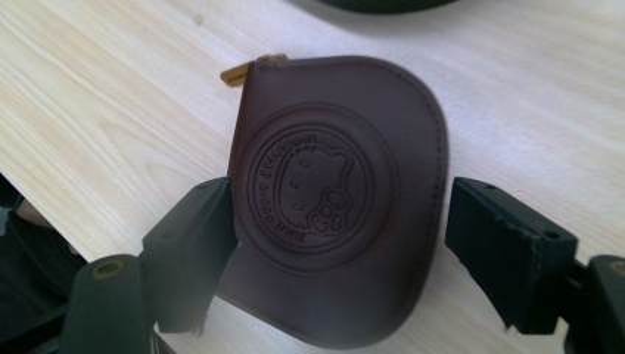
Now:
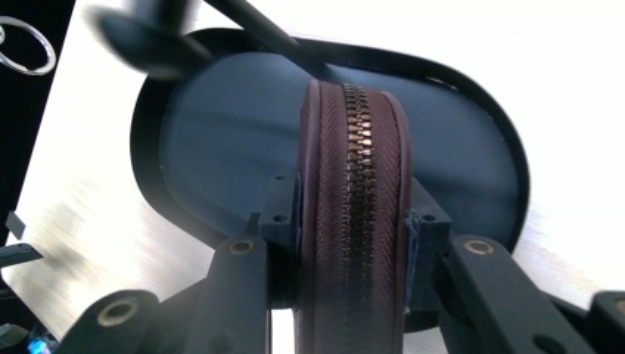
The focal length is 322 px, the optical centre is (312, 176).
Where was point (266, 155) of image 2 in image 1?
out of view
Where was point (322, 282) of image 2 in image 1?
moved
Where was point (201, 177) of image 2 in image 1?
out of view
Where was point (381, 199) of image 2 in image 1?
moved
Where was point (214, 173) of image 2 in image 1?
out of view
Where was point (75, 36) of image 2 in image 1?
out of view
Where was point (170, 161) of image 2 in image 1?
out of view
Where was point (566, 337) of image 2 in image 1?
on the gripper
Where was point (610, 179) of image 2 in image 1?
out of view
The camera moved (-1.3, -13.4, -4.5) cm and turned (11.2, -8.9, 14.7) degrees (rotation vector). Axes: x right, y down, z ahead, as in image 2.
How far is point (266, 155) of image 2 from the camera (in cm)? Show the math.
In image 1: out of view, so can't triangulate
Depth by eye: about 24.3 cm
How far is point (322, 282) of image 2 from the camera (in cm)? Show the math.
In image 1: it moved, so can't triangulate
Depth by eye: about 8.0 cm
